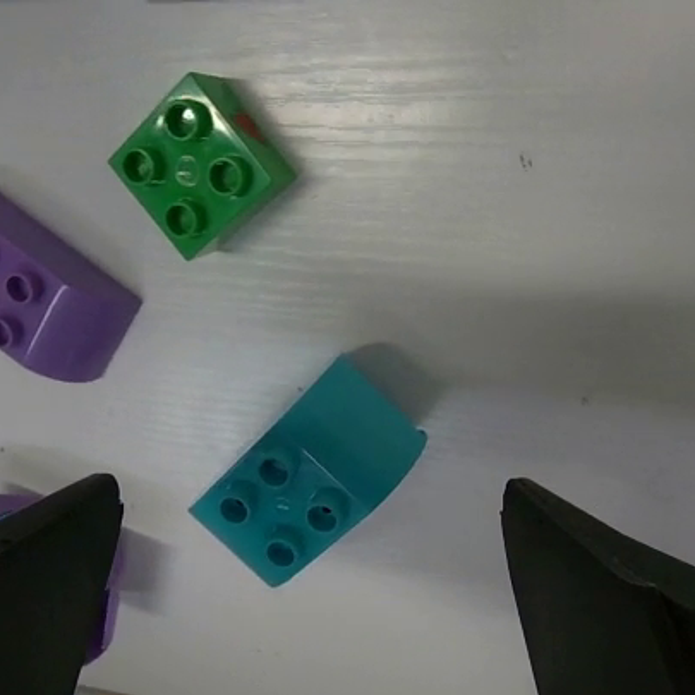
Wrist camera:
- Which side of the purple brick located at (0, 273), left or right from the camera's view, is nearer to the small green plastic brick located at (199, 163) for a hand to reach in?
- right
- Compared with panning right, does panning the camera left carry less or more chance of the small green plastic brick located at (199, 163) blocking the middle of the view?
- more
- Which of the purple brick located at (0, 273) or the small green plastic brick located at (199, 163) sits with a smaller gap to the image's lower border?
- the purple brick
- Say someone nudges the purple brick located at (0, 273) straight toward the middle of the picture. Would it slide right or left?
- right
